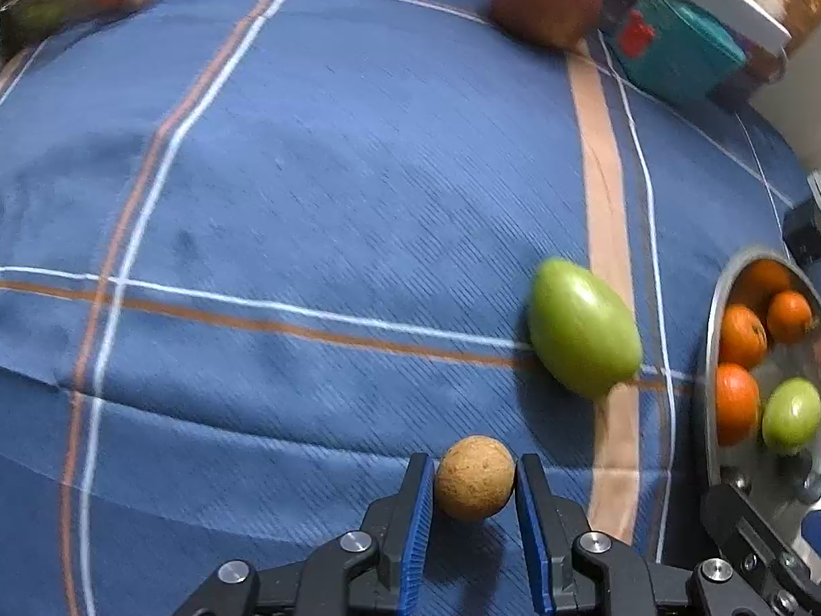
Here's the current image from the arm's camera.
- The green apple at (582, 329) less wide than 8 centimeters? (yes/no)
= yes
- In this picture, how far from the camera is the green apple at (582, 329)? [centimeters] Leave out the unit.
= 13.3
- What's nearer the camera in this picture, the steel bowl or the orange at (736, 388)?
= orange
